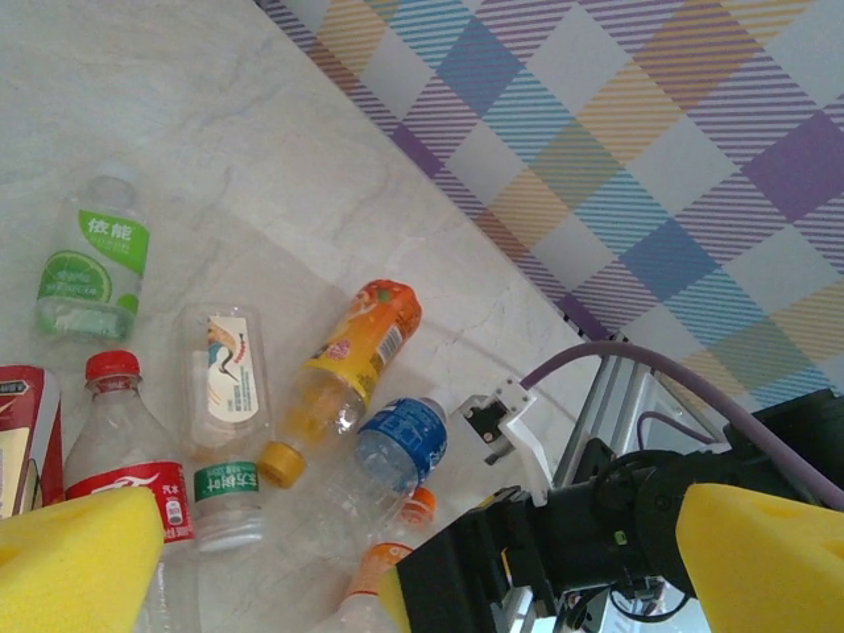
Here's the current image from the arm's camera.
What are the coordinates, in mm, of the orange label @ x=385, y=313 in a camera-centered frame with axes x right, y down, z forward?
=> [-25, -4, 445]
